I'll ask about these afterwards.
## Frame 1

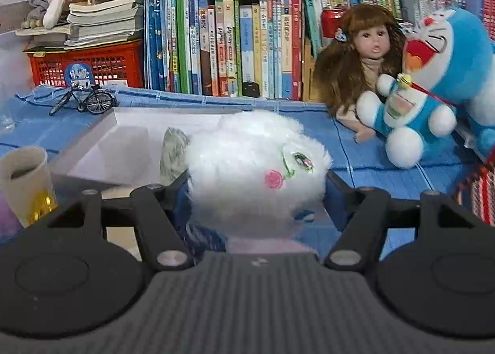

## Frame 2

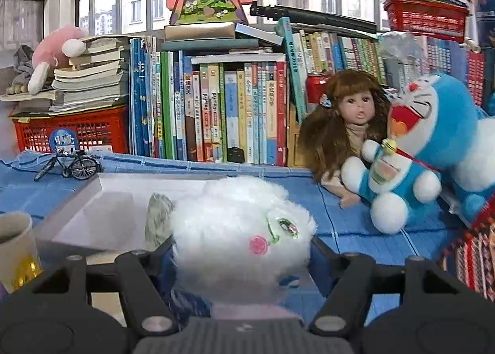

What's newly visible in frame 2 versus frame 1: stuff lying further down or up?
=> up
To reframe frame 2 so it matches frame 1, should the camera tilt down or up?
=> down
